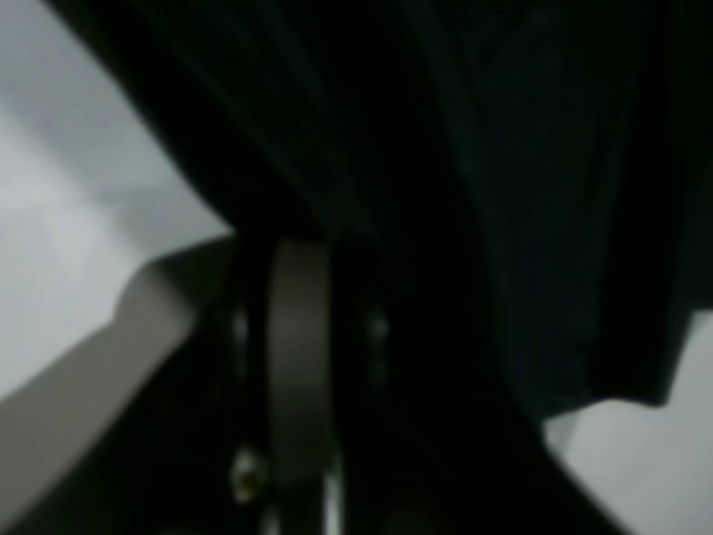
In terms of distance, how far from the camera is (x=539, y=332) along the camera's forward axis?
164 millimetres

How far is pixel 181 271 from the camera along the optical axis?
116 millimetres

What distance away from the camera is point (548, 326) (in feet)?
0.543

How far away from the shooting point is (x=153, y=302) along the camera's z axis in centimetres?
11.8

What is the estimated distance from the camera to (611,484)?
0.208 m

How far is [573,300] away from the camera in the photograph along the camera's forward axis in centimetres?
16.8

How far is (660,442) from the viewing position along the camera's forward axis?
8.53 inches

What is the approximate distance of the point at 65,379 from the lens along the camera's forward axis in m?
0.113
